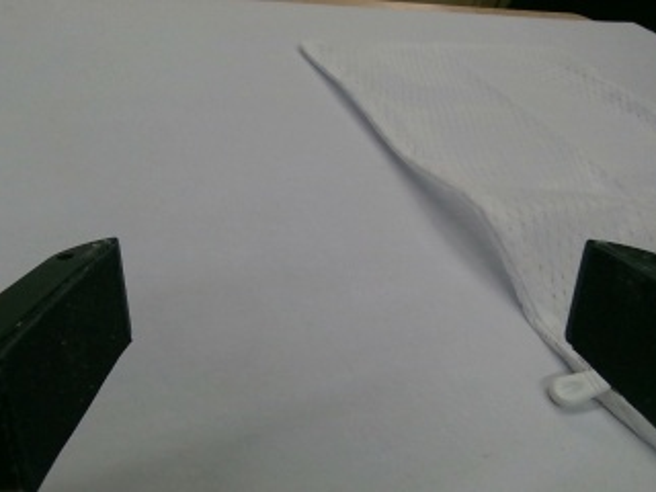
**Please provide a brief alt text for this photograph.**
White mesh fabric item between gripper jaws

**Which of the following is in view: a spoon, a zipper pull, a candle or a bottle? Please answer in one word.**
Zipper

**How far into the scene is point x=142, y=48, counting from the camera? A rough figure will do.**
around 301 mm

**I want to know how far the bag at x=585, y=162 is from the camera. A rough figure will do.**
around 315 mm

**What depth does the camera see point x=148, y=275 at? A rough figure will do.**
around 173 mm

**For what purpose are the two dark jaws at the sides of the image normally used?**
They are normally used to grasp and hold objects.

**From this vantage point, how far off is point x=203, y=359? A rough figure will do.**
around 154 mm

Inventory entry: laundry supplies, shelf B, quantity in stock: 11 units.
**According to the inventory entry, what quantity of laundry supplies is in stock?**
The inventory entry records 11 units in stock.

